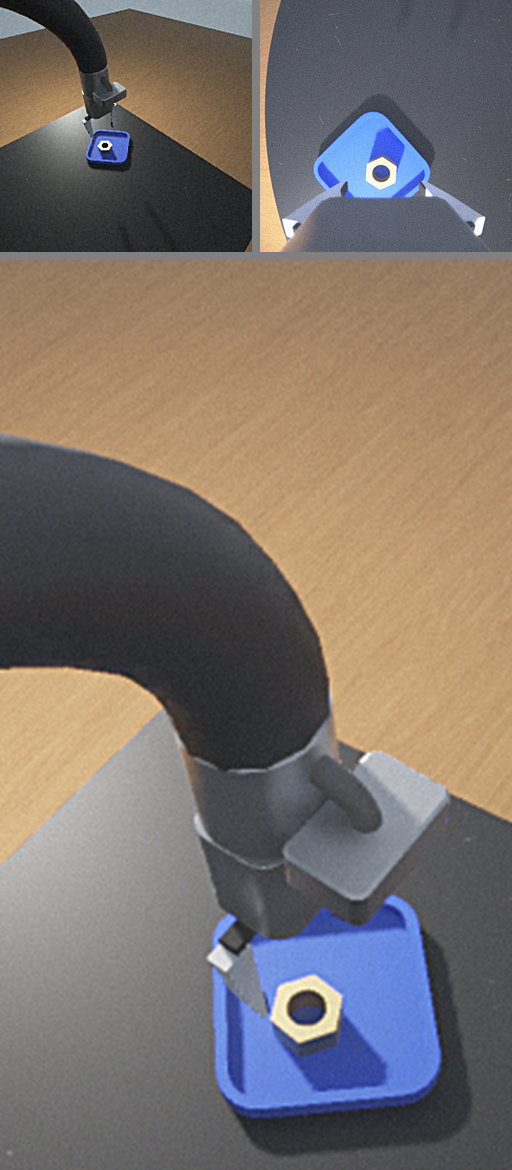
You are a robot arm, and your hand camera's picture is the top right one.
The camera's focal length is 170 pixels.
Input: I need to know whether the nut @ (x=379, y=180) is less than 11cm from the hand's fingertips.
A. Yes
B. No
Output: A.
